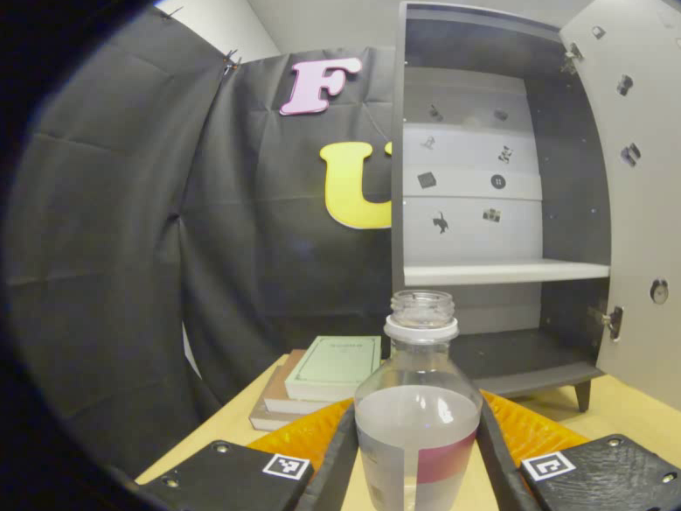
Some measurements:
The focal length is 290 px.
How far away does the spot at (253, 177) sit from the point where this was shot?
Maybe 91.3 centimeters.

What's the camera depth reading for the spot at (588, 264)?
It's 36.4 centimeters away.

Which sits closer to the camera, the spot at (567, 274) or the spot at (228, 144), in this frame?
The spot at (567, 274) is nearer the lens.

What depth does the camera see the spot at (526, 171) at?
Looks like 57.6 centimeters.

